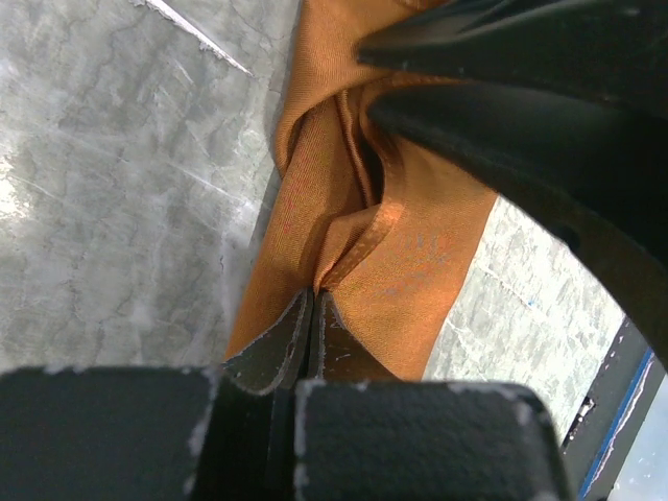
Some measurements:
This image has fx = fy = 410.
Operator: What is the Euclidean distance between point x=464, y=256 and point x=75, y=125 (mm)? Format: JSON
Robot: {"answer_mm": 141}
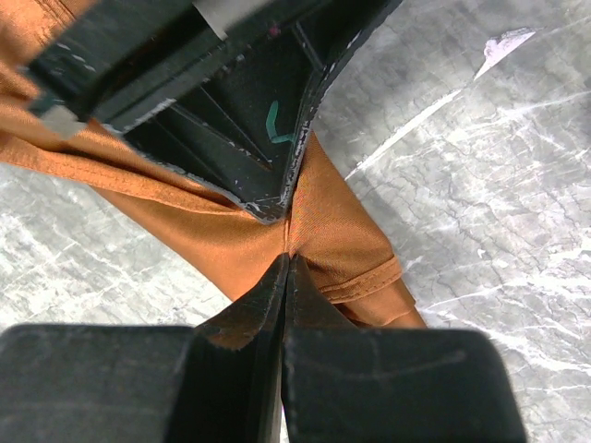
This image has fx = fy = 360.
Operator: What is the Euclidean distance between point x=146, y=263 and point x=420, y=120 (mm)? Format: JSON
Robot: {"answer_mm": 162}
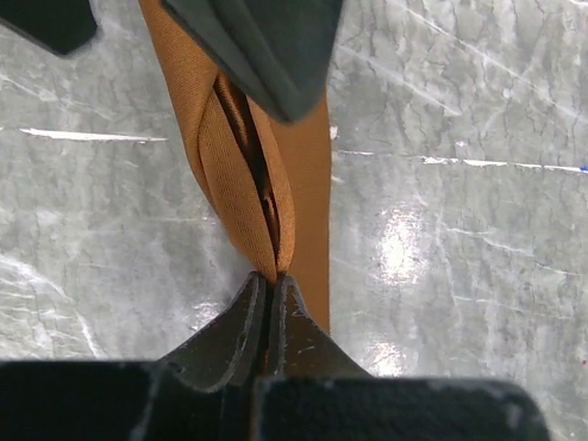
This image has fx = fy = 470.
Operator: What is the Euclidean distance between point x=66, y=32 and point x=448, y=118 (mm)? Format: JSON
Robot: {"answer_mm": 167}
